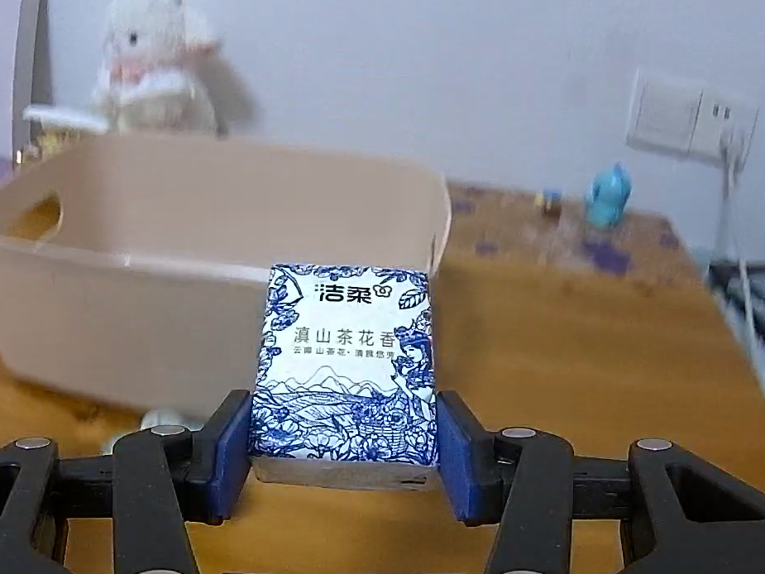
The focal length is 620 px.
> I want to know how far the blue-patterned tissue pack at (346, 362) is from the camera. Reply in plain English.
The depth of the blue-patterned tissue pack at (346, 362) is 14.5 centimetres.
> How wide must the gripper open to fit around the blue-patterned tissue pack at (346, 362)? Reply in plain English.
The true width of the blue-patterned tissue pack at (346, 362) is 4.2 centimetres.
